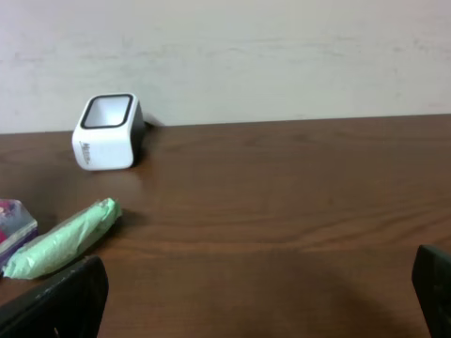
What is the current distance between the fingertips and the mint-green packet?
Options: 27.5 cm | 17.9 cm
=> 27.5 cm
